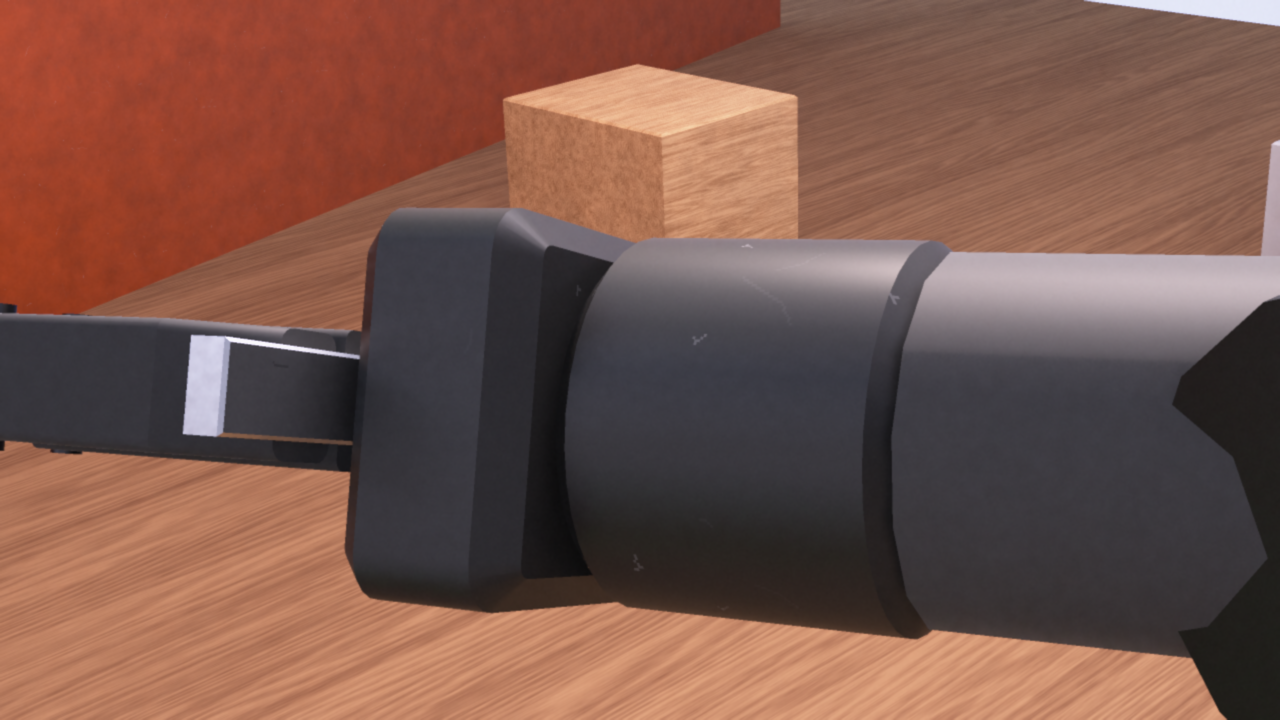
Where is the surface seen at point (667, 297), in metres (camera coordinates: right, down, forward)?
(0.003, -0.008, 0.227)

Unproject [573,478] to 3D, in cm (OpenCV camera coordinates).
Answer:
(-0.8, 1.5, 22.6)

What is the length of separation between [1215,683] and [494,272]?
97 millimetres

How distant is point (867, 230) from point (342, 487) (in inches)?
56.96

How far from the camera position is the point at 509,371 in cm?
22.3

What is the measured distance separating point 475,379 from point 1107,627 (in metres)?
0.08

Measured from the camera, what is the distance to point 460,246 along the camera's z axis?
0.739 feet

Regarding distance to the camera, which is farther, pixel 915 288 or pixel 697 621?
pixel 697 621

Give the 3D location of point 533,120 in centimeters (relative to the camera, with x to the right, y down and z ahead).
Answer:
(-18.9, -42.6, 321.9)

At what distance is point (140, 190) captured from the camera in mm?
3522

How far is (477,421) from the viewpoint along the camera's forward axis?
222mm

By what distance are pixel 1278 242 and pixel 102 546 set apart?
6.313 ft

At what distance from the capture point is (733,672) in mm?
2182

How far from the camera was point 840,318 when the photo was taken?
0.704 feet

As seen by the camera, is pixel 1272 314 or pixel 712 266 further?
pixel 712 266

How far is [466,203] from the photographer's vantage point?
13.153 feet

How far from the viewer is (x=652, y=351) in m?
0.22

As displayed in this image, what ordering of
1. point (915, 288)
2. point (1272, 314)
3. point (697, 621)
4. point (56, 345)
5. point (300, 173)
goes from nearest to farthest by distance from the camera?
point (1272, 314) → point (915, 288) → point (56, 345) → point (697, 621) → point (300, 173)

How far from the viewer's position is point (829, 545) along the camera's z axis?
21.3 cm

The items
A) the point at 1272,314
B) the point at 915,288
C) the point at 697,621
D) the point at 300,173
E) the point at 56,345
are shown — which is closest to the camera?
the point at 1272,314

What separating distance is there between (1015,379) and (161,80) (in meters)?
3.50

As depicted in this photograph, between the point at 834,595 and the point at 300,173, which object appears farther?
the point at 300,173

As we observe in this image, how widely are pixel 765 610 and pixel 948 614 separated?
2.4 centimetres
